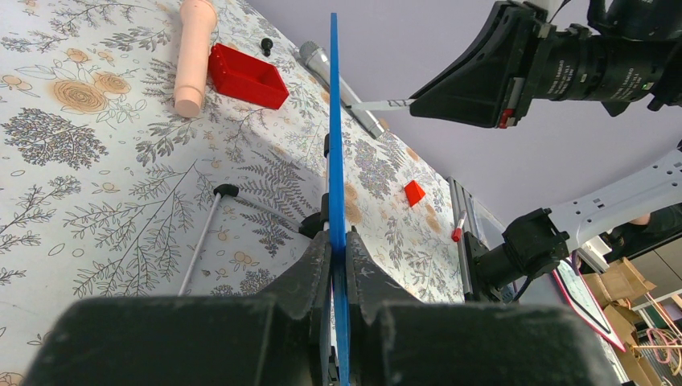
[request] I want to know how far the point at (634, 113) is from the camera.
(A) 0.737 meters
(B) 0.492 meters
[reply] A
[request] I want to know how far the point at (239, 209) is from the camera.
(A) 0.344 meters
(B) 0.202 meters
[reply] A
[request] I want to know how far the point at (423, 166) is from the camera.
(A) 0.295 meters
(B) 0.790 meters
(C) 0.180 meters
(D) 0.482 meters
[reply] B
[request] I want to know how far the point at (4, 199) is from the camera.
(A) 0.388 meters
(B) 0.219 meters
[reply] B
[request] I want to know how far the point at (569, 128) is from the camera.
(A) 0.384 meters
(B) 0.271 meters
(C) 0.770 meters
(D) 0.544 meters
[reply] C
